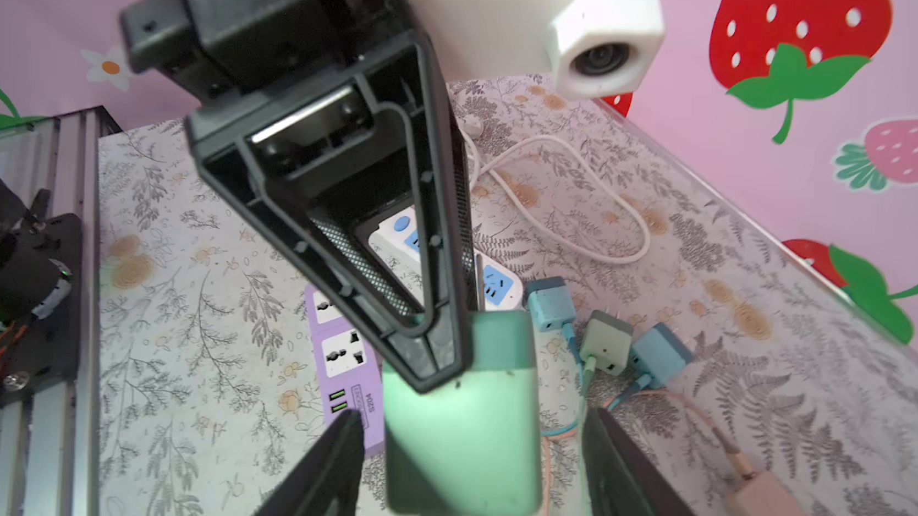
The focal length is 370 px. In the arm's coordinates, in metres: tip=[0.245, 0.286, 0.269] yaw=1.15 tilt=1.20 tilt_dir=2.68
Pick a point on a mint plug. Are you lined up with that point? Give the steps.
Mint plug: at (459, 448)
Where the gripper would land if lowered straight down: (475, 435)
Gap right in the picture ≈ -0.005 m
Gap up in the picture ≈ -0.004 m
Picture right, in the arm's axes = (cos(yaw), sin(yaw)) = (cos(1.15), sin(1.15)) = (0.408, 0.913)
Picture up, in the arm's axes = (-sin(yaw), cos(yaw)) = (-0.913, 0.408)
Move = gap right * picture right + gap up * picture up = -0.005 * (0.408, 0.913) + (-0.004) * (-0.913, 0.408) = (0.002, -0.006) m
Goal = tip + move = (0.245, 0.286) + (0.002, -0.006) = (0.247, 0.280) m
Distance to move = sqrt(0.002^2 + (-0.006)^2) = 0.006 m
Lined up (within 0.02 m)? 0.006 < 0.02, so yes
